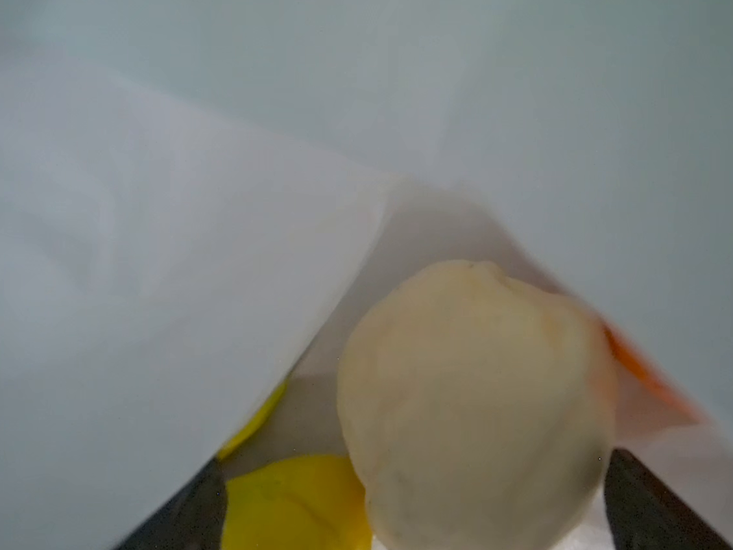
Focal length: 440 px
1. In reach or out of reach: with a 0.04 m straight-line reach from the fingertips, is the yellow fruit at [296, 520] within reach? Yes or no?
no
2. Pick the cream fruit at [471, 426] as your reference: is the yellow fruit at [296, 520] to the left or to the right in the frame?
left
